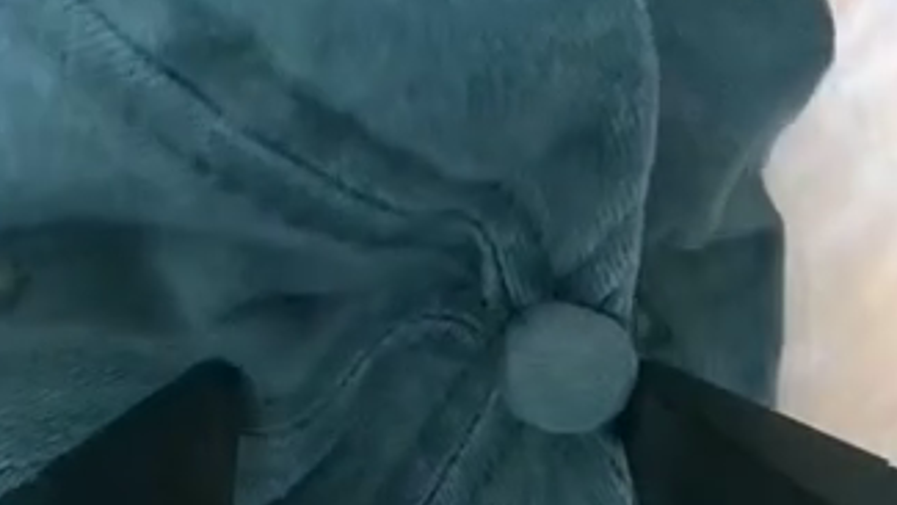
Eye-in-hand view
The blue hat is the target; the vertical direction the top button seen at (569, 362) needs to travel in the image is up.
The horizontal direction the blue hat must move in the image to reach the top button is right.
